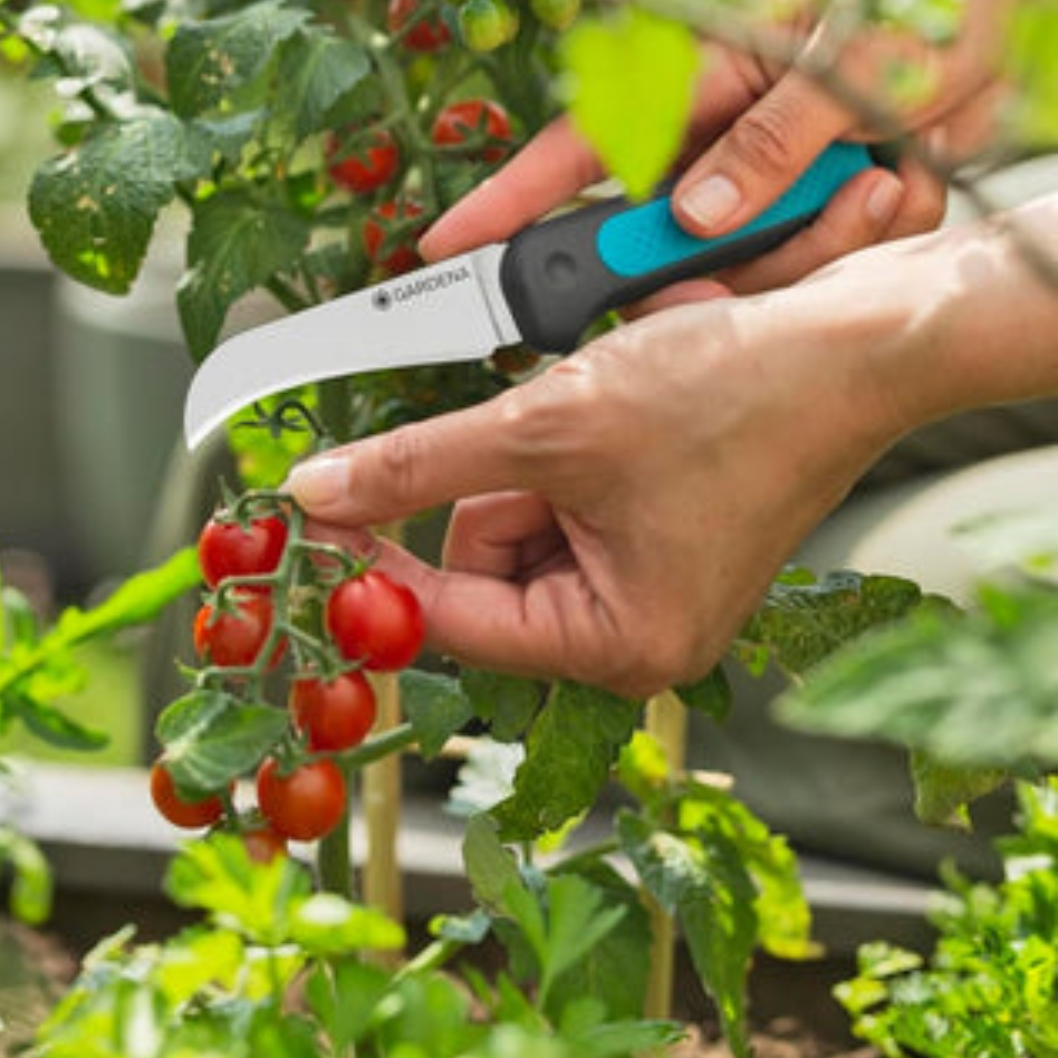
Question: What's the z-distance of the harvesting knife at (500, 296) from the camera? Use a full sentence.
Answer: The distance from the camera to the harvesting knife at (500, 296) is 33.1 inches.

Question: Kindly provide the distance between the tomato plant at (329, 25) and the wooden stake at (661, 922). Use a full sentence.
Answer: The actual distance between the tomato plant at (329, 25) and the wooden stake at (661, 922) is close to 10.8 inches.

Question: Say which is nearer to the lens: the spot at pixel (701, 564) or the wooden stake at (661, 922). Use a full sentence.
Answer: The nearer to the camera, of the spot at pixel (701, 564) and the wooden stake at (661, 922), is the spot at pixel (701, 564).

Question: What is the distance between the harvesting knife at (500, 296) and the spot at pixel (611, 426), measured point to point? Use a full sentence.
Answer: Measured point to point, the harvesting knife at (500, 296) and the spot at pixel (611, 426) are 2.4 inches apart.

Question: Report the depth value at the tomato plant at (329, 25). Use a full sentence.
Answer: Seen from the camera, the tomato plant at (329, 25) lies at a depth of 36.9 inches.

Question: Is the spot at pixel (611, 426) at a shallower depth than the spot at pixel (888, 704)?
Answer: no

